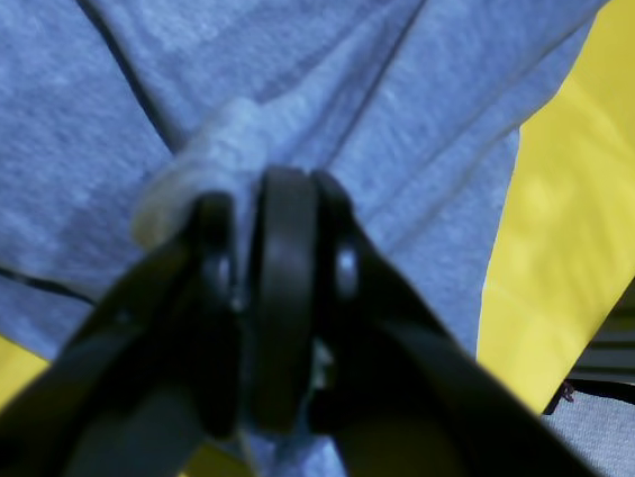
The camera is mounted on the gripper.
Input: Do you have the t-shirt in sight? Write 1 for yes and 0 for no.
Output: 1
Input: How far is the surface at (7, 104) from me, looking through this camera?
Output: 20.7cm
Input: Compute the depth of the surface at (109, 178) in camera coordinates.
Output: 21.5cm
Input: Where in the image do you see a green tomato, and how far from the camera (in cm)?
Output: I can't find the green tomato in this picture.
